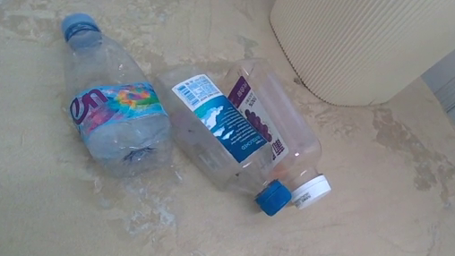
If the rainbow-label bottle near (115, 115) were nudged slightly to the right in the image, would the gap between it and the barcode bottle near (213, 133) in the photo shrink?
yes
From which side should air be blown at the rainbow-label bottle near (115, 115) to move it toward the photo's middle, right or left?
left
